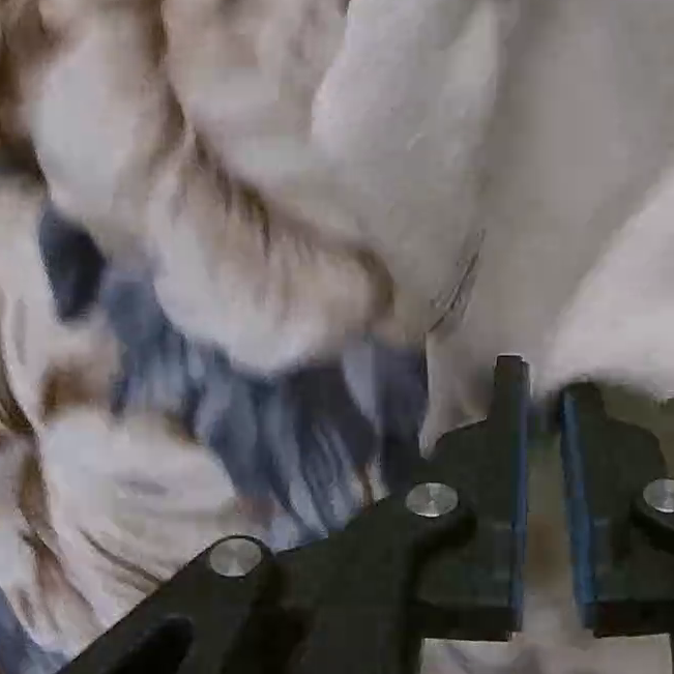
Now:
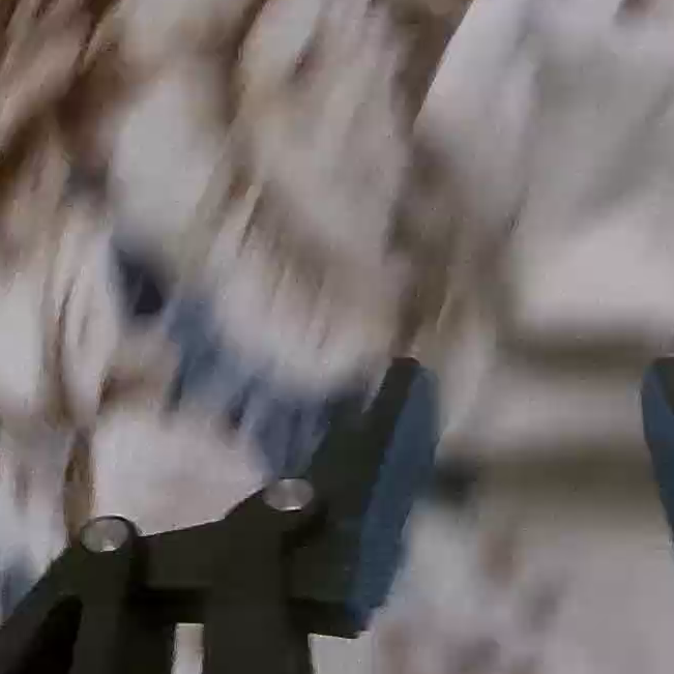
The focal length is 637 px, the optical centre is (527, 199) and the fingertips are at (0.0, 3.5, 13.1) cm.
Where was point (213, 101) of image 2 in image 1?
[136, 48]
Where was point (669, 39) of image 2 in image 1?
out of view
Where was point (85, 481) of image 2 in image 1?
[41, 494]
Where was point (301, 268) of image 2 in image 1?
[247, 228]
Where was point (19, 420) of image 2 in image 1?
out of view
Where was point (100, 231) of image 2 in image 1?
[32, 217]
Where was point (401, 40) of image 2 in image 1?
out of view
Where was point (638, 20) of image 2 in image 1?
out of view
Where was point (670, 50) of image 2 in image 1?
out of view
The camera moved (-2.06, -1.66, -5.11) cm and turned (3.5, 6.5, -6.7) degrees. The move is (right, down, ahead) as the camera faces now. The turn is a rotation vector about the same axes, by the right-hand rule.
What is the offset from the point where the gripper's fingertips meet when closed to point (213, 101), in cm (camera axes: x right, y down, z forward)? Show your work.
Same point in image 1: (136, 48)
Lens distortion: too large to triangulate
Depth by eye: about 20.4 cm
Right of the camera: about -11.1 cm
Down from the camera: about -3.5 cm
Offset = (right, down, depth) - fingertips = (-11.1, -3.5, 20.4) - (0.0, 3.5, 13.1) = (-11.1, -7.0, 7.3) cm
Between the fingers? no
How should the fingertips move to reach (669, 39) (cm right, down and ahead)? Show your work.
Same point in image 1: out of view, so can't triangulate
Depth by eye: about 28.0 cm
Right of the camera: about 6.5 cm
Down from the camera: about -7.3 cm
Offset = (right, down, depth) - fingertips = (6.5, -7.3, 28.0) - (0.0, 3.5, 13.1) = (6.5, -10.8, 14.9) cm
Between the fingers? no
